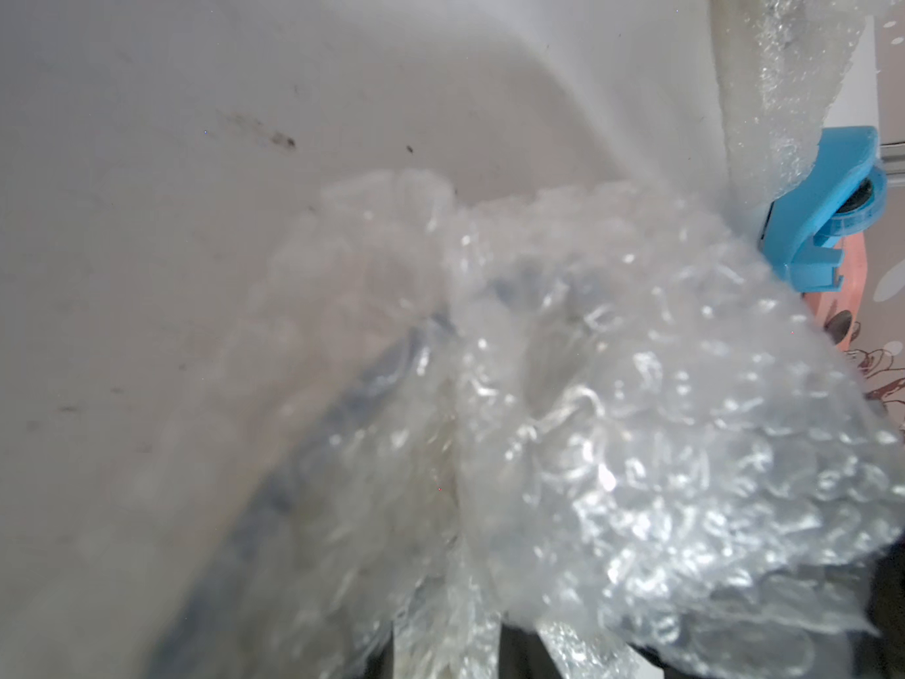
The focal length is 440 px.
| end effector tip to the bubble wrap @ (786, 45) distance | 24.1cm |
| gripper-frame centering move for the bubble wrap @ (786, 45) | 13.8cm right, 12.3cm up |
